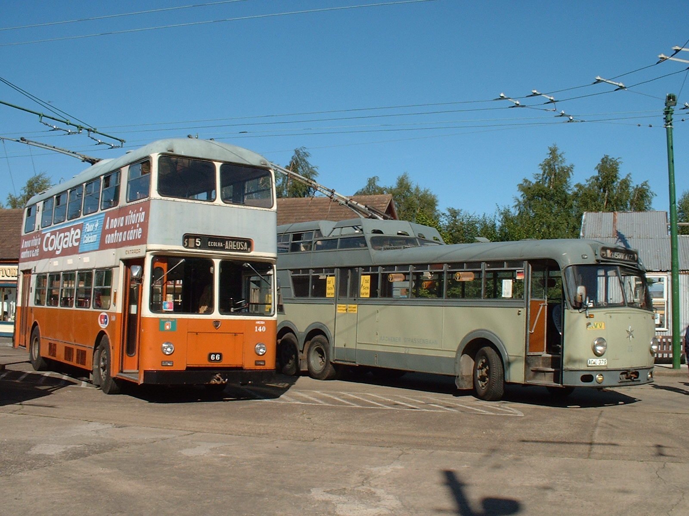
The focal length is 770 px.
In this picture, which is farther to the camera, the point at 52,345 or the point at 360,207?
the point at 360,207

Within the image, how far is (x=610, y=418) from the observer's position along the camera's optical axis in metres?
12.2

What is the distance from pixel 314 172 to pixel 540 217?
2694 cm

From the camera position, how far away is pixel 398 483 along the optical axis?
7.63 metres

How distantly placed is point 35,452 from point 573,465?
6.17 m

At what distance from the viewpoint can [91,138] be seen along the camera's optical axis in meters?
20.0

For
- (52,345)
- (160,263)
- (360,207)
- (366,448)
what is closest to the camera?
(366,448)

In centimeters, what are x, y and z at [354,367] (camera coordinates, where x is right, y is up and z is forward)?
(25, -265, 1869)

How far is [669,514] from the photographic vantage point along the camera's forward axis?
6609 mm

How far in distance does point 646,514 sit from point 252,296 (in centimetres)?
831

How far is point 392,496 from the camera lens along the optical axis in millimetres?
7133

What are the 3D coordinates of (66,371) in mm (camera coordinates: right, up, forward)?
(-7018, -2869, 19438)

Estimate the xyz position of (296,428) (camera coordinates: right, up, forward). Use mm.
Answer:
(-686, -2456, 11086)

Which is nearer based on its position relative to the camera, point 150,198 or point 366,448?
point 366,448

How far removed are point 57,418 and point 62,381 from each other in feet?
19.0

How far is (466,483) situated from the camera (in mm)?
7684

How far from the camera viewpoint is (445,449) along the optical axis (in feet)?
31.4

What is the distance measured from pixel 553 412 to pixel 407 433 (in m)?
3.34

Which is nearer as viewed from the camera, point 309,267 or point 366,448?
point 366,448

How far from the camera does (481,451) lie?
9.45 metres

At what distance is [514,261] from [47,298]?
36.4 ft

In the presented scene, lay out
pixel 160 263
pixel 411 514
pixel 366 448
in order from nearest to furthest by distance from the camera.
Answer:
pixel 411 514 < pixel 366 448 < pixel 160 263

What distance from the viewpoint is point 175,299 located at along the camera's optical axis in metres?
12.8
